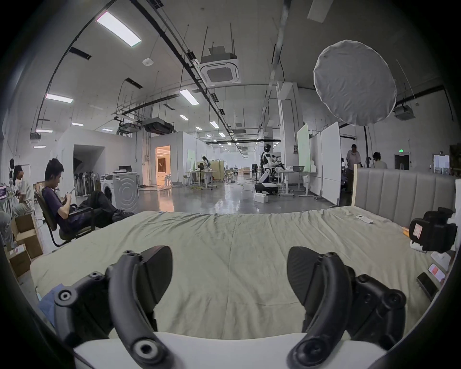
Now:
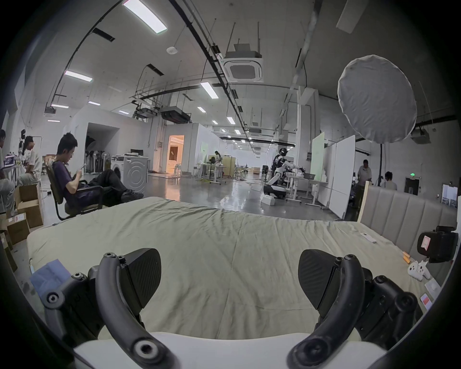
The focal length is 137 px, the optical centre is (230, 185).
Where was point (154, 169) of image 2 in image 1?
[144, 183]
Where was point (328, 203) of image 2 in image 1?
[321, 192]
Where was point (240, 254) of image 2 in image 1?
[236, 255]
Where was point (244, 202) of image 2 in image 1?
[238, 203]
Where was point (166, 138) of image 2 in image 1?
[152, 151]
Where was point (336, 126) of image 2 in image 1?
[318, 116]
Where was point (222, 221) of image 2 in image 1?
[216, 225]
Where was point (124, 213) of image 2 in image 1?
[119, 231]
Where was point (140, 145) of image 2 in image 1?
[128, 161]
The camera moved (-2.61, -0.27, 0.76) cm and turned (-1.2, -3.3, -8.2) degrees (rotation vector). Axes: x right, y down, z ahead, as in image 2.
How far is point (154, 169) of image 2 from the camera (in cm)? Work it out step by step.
Same point in image 1: (144, 183)
Lens distortion: too large to triangulate
Depth ≈ 673.9 cm
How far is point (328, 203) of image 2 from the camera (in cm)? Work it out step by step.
Same point in image 1: (321, 192)
Lens distortion: too large to triangulate
Depth ≈ 297.5 cm
